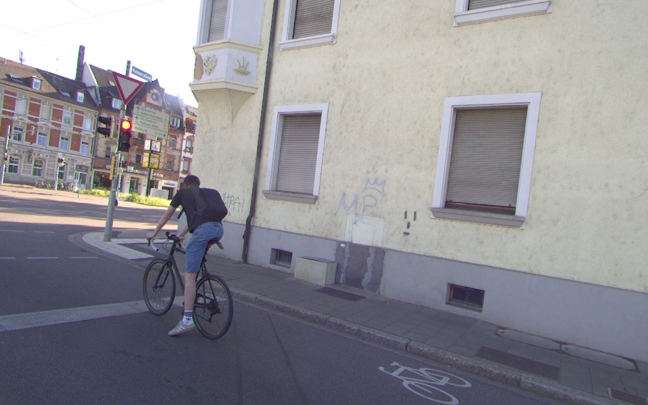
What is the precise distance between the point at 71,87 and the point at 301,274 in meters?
62.3

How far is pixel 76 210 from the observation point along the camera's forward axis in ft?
63.4

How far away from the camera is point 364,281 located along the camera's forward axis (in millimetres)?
7294

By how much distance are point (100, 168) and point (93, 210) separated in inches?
1656

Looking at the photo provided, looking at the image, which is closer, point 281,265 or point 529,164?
point 529,164

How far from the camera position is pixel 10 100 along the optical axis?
48.2 m

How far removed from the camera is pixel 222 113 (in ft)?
32.6

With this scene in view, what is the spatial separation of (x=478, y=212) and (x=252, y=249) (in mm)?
5079

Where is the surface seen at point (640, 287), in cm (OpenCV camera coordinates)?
(435, 113, 506)

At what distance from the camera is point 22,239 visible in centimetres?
929

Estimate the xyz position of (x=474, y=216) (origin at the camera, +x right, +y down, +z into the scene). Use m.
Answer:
(2.49, 0.23, 6.25)

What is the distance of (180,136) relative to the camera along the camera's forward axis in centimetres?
6738

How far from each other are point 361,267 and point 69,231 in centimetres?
955

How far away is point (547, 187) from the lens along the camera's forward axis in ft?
19.1

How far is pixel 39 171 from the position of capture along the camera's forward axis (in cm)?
5482

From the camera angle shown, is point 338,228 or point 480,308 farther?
point 480,308

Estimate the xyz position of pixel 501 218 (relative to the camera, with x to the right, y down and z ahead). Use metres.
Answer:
(2.84, 0.25, 6.01)

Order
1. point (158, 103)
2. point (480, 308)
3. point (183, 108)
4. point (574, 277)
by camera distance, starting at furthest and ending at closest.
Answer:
point (183, 108) → point (158, 103) → point (480, 308) → point (574, 277)

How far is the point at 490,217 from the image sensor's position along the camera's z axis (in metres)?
6.11

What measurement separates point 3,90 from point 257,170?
54.3 metres

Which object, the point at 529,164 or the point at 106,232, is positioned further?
the point at 106,232

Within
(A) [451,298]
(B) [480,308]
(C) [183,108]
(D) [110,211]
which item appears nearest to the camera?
(A) [451,298]

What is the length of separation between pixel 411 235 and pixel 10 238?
9.06m
